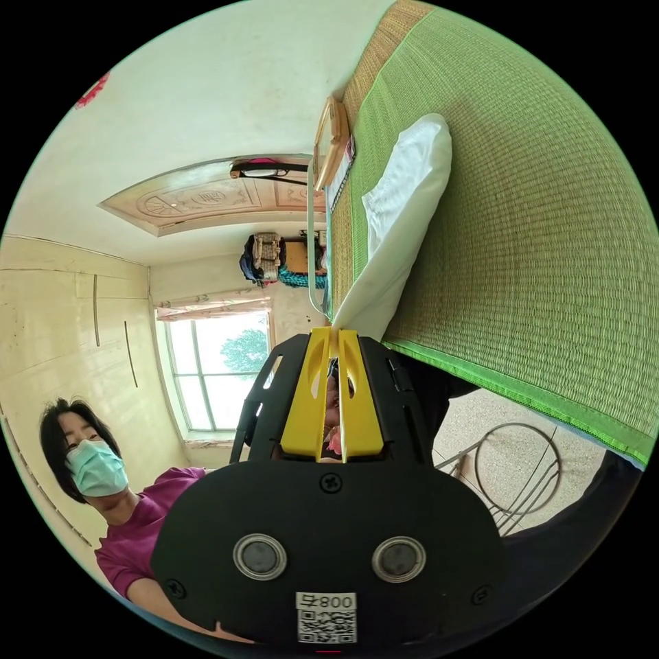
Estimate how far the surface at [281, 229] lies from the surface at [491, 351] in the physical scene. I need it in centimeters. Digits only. 223.5
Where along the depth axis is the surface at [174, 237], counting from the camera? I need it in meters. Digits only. 1.595
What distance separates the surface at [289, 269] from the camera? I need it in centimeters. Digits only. 214.4
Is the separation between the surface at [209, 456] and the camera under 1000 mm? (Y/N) N
